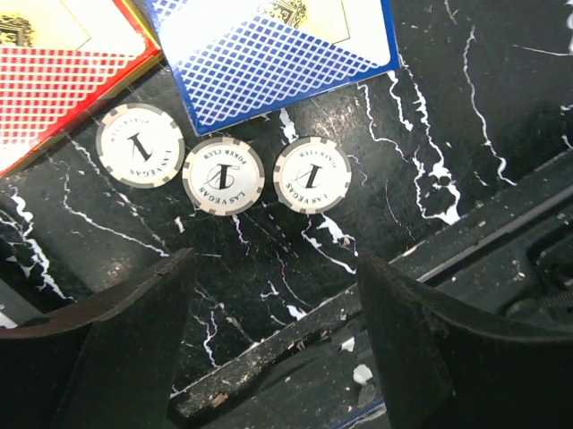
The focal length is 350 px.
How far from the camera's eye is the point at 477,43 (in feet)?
0.544

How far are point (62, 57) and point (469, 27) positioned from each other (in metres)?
0.176

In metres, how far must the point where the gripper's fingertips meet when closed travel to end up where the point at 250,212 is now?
0.043

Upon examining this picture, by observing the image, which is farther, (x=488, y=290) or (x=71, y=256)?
(x=488, y=290)

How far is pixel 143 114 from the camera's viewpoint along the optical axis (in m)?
0.158

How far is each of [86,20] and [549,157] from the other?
233 millimetres

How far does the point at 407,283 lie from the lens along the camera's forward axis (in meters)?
0.104

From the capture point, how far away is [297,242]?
0.636ft

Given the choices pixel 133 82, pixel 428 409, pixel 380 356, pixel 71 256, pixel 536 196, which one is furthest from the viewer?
pixel 536 196

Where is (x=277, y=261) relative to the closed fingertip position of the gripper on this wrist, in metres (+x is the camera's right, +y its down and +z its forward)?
(0.001, 0.006, 0.047)

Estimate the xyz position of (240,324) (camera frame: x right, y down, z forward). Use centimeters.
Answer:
(-2.4, 6.4, 20.9)

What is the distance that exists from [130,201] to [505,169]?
201 millimetres

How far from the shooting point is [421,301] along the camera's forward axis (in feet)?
0.292

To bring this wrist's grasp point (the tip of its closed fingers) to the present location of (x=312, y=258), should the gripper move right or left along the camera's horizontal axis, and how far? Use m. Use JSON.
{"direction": "right", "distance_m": 0.020}

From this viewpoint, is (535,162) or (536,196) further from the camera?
(536,196)

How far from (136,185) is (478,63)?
177 mm

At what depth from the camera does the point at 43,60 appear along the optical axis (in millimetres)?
130

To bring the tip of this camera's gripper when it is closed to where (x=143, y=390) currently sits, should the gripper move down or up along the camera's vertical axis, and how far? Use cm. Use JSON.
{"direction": "down", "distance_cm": 3.0}

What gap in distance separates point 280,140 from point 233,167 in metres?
0.027

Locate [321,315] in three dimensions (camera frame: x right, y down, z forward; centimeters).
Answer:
(2.6, 6.1, 21.8)

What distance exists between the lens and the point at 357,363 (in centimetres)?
23.7

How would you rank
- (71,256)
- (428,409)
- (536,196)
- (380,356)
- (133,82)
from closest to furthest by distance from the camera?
(428,409), (380,356), (133,82), (71,256), (536,196)

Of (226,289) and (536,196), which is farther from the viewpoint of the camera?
(536,196)

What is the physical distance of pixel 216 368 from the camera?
0.719ft

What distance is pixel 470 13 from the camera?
0.161 m

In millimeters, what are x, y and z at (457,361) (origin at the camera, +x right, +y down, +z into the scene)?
(34, 28, 66)

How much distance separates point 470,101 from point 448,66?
2.2cm
